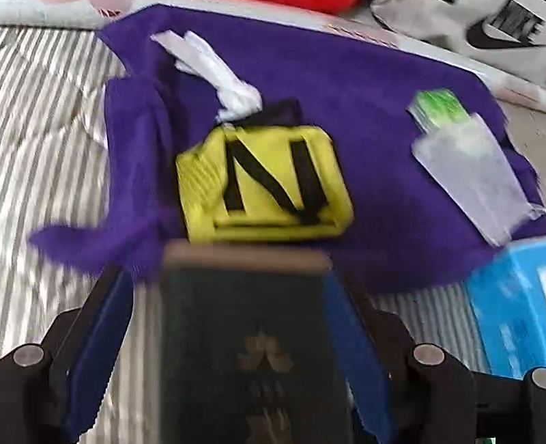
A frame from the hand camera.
What's the depth of pixel (301,293) in this frame (meters)? No need to be exact.
0.18 metres or so.
Work out how far pixel (301,293) is from pixel (407,7). Answer in meters. No need to be exact.
Best guess: 0.36 metres.
How far is pixel (46,220) from where the picture was taken (meters)? No need to be exact.
Close to 0.22 metres.
